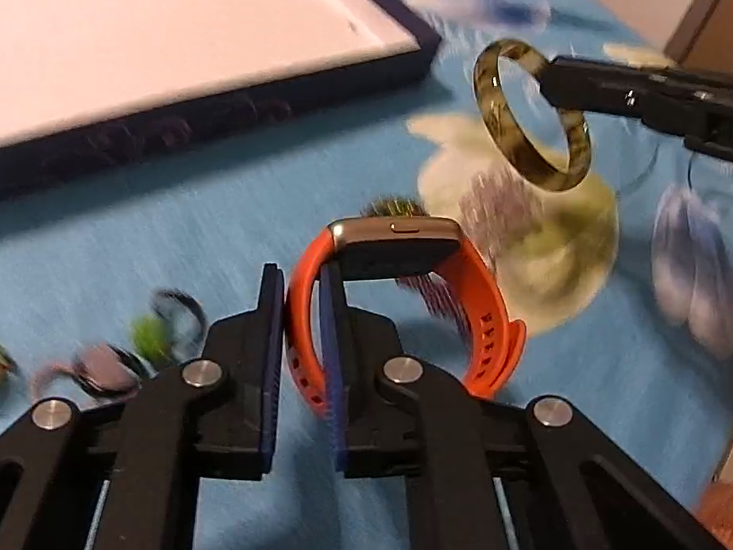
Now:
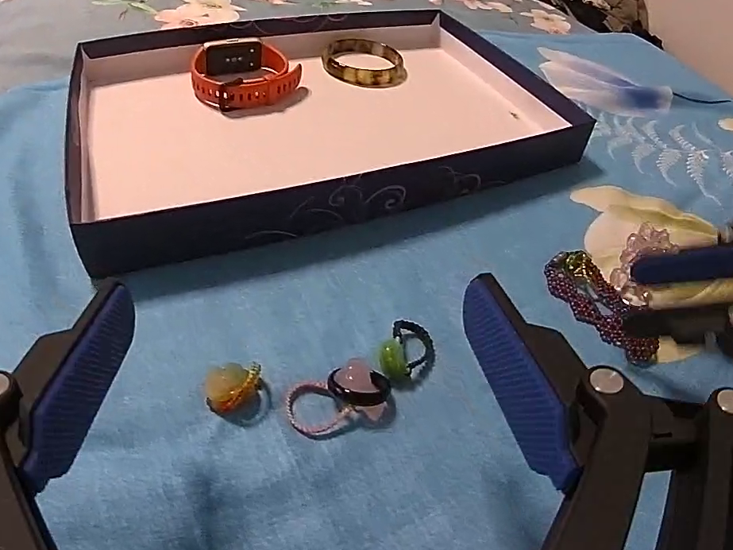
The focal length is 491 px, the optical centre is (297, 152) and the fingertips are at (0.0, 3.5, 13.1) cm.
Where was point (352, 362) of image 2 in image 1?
[96, 343]
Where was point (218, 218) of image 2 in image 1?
out of view
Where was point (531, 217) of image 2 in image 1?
[351, 152]
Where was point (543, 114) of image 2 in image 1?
[385, 26]
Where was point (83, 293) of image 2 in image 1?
out of view
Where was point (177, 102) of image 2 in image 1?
out of view
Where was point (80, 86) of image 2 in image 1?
out of view
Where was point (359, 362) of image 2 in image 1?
[102, 343]
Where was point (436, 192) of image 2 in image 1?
[234, 124]
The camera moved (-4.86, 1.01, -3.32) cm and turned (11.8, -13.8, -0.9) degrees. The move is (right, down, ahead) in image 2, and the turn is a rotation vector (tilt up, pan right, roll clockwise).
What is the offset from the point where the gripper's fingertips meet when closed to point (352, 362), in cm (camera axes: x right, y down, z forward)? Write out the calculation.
Same point in image 1: (96, 343)
Lens distortion: too large to triangulate
Depth by eye ≈ 16.0 cm
Right of the camera ≈ 1.9 cm
Down from the camera ≈ 7.4 cm
From the fingertips = (right, down, depth) - fingertips = (1.9, 7.4, 16.0) - (0.0, 3.5, 13.1) = (1.9, 3.9, 2.9) cm
Is that point where the fingertips would close? no
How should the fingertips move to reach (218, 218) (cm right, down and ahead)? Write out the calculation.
Same point in image 1: out of view, so can't triangulate
Depth by eye ≈ 19.8 cm
Right of the camera = (x - centre x) * depth / focal length = (218 - 297) * 19.8 / 491 = -3.2 cm
Down from the camera = (y - centre y) * depth / focal length = (218 - 152) * 19.8 / 491 = 2.7 cm
From the fingertips = (right, down, depth) - fingertips = (-3.2, 2.7, 19.8) - (0.0, 3.5, 13.1) = (-3.2, -0.8, 6.7) cm
Is that point where the fingertips would close? no
